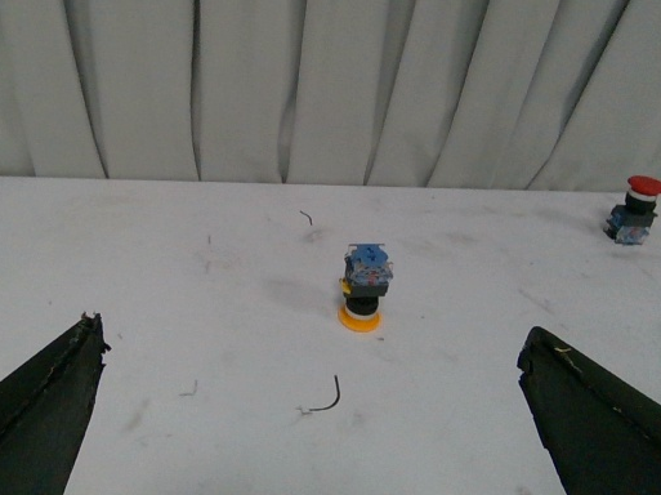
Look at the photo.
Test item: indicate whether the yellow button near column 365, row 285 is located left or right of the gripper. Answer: Right.
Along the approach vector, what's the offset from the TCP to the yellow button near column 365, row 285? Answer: 27.0 centimeters.
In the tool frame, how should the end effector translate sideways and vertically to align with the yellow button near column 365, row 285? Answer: 8.0 centimeters right, 20.2 centimeters down.
